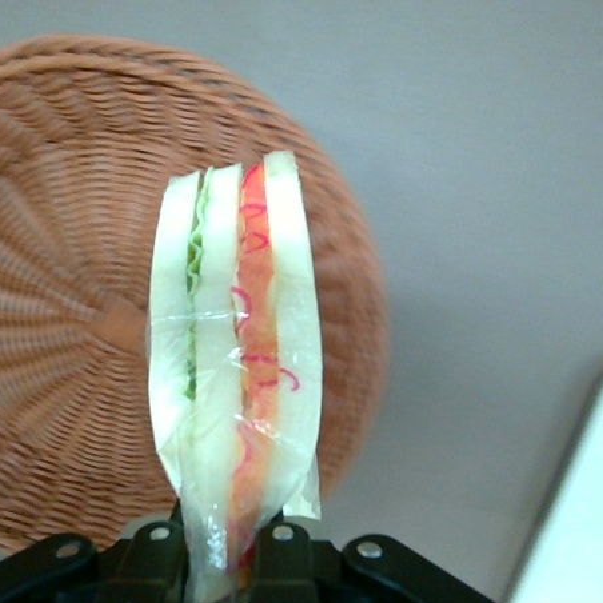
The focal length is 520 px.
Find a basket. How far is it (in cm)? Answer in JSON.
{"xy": [3, 203], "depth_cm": 29.6}
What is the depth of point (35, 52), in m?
0.24
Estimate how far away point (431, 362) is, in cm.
32.6
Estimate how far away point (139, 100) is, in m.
0.26
